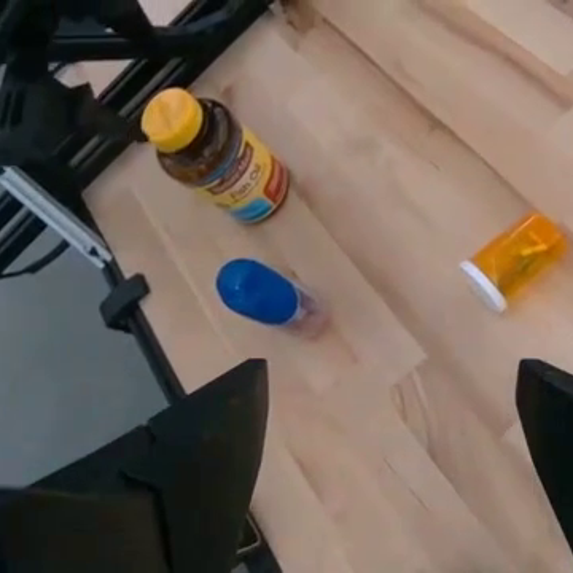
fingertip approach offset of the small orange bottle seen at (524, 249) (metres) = 0.256
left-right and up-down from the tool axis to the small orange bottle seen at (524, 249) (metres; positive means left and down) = (-0.113, 0.045)
